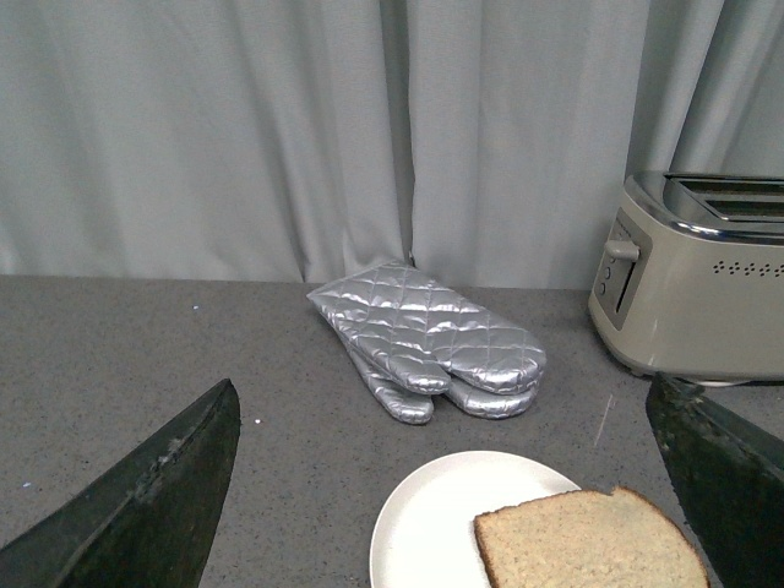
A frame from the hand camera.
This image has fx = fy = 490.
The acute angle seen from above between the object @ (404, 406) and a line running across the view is 42 degrees.
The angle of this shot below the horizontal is 32 degrees.
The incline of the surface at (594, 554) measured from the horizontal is 10 degrees.
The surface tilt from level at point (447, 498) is 11 degrees.
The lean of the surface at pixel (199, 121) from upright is 3 degrees.
